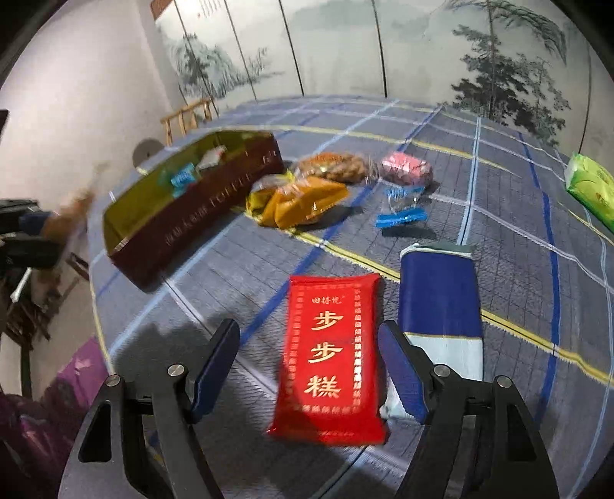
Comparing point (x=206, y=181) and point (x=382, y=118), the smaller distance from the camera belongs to point (x=206, y=181).
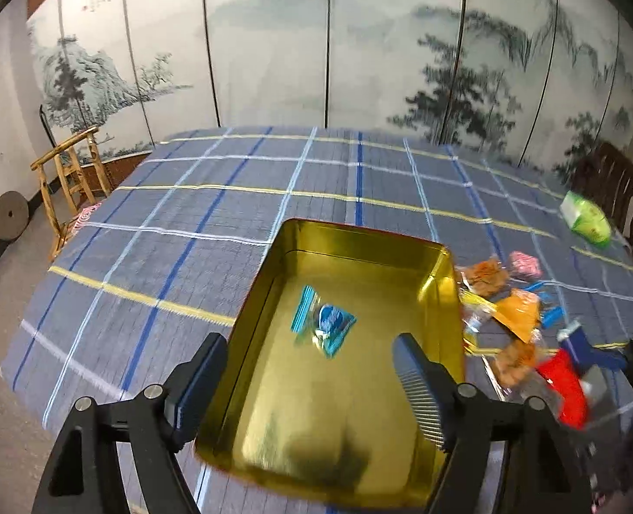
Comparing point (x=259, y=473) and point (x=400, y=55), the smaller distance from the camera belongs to point (x=259, y=473).
